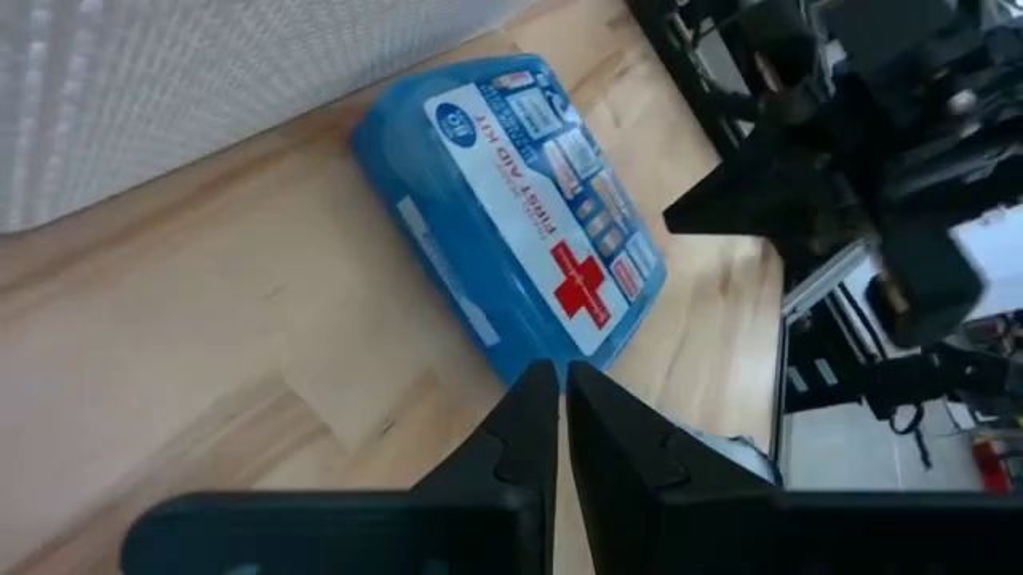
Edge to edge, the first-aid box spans 148 mm.
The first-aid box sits 221 mm from the camera.
